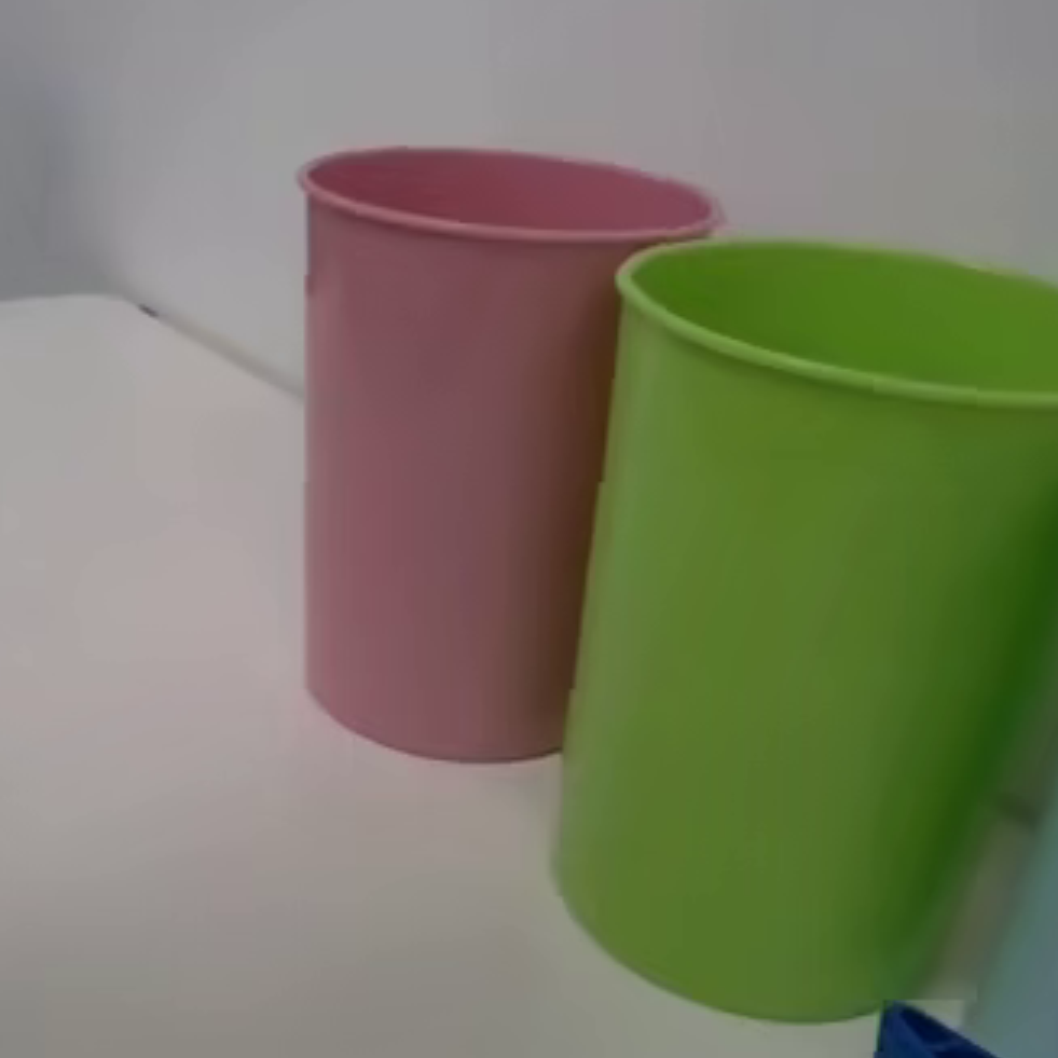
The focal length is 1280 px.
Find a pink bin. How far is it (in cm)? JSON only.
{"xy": [477, 457], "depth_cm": 47.9}
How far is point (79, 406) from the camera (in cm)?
90.0
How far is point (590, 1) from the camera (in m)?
0.605
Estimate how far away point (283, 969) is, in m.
0.442
